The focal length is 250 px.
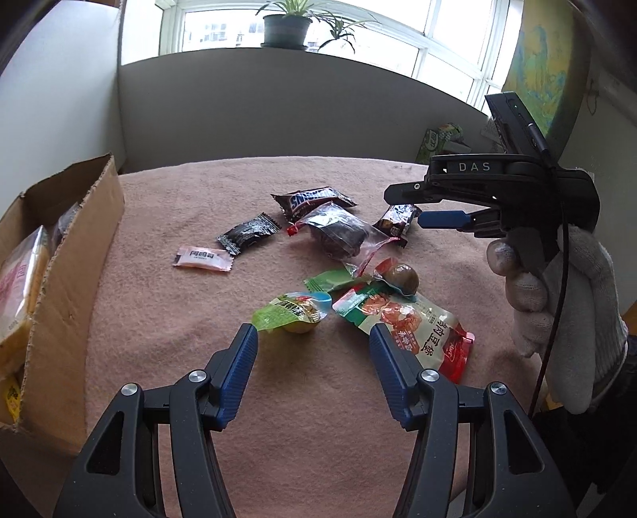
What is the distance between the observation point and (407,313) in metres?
0.154

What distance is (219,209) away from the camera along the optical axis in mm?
225

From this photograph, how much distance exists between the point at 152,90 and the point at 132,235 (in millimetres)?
605

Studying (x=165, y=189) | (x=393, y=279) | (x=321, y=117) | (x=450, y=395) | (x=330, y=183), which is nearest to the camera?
(x=450, y=395)

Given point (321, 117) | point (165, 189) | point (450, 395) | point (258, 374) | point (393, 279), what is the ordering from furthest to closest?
point (321, 117), point (165, 189), point (393, 279), point (258, 374), point (450, 395)

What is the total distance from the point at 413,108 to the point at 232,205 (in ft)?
2.850

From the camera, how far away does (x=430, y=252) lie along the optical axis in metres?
0.233

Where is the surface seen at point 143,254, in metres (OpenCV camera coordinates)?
(-0.144, -0.009, 0.170)

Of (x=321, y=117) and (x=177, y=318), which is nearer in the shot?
(x=177, y=318)

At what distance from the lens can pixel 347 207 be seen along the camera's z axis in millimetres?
251

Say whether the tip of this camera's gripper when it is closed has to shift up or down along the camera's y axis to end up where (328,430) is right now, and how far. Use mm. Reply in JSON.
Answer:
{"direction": "down", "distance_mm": 53}

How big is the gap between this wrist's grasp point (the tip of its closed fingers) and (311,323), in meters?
0.004

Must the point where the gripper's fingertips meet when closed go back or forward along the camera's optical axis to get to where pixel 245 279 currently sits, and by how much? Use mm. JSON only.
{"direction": "forward", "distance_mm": 44}

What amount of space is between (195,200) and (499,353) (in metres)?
0.324

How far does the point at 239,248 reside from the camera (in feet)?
0.622

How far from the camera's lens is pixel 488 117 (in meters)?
0.814

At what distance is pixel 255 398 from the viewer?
0.116 meters

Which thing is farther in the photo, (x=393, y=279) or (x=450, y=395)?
(x=393, y=279)

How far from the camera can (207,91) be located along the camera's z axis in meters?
0.517

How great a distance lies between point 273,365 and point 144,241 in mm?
157

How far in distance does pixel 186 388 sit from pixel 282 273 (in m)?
0.123

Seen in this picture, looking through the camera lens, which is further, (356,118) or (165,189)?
(356,118)

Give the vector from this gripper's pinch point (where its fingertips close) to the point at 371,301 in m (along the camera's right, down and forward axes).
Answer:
(0.039, -0.010, 0.030)

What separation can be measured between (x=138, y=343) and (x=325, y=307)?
122 mm

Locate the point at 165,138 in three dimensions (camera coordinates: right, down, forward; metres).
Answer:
(-0.449, -0.382, 0.569)

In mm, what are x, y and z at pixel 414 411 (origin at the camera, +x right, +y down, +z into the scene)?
(32, 47, 64)

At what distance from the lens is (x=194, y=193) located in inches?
9.36
